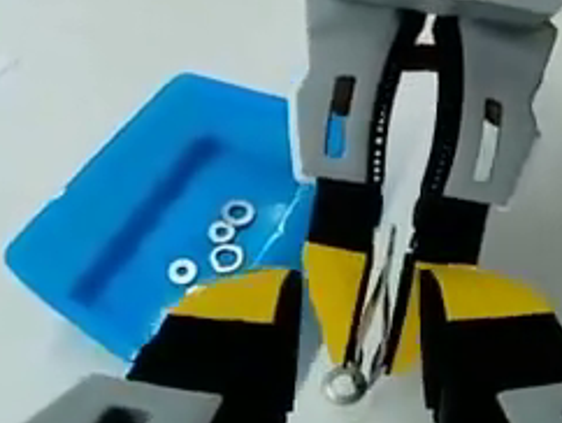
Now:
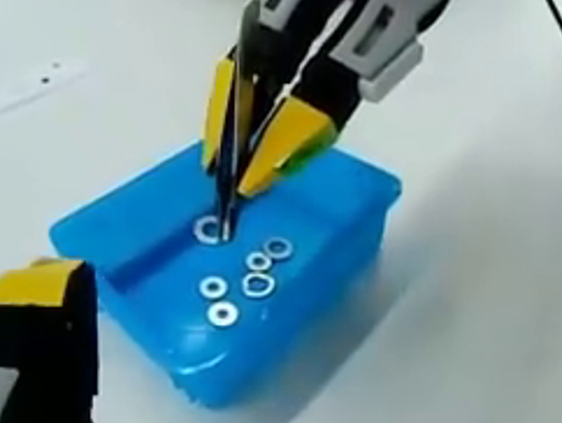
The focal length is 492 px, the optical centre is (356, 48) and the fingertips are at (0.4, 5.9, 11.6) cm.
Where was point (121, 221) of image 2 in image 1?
[72, 227]
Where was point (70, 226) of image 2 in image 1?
[25, 243]
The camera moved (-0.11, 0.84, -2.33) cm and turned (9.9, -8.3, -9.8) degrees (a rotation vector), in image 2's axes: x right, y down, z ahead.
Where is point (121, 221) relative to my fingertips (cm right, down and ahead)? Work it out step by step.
Same point in image 1: (72, 227)
Lens distortion: too large to triangulate
Depth ≈ 24.7 cm
Right of the camera ≈ -13.5 cm
Down from the camera ≈ 9.9 cm
Offset = (right, down, depth) - fingertips = (-13.5, 9.9, 24.7) - (0.4, 5.9, 11.6) = (-13.9, 4.0, 13.1) cm
Between the fingers? no
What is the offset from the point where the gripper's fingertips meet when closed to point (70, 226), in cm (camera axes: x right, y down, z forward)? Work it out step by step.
Same point in image 1: (25, 243)
Lens distortion: large, but it has little effect on this depth
With the camera's turn undone = (25, 243) rotated by (-9.9, 8.3, 9.8) degrees = (66, 271)
Disparity in y = 271 - 226 = 45 px
Pixels from centre = 271 - 48 = 223 px
Depth = (focal length · move down - pixels from centre · move ahead) / disparity = (492 · 0.84 - 223 · (-2.33)) / 45 = (413.28 - (-519.59)) / 45 = 932.87 / 45 = 20.7 cm
Right of the camera ≈ -14.5 cm
Down from the camera ≈ 9.0 cm
Offset = (right, down, depth) - fingertips = (-14.5, 9.0, 20.7) - (0.4, 5.9, 11.6) = (-14.9, 3.1, 9.1) cm
Between the fingers? no
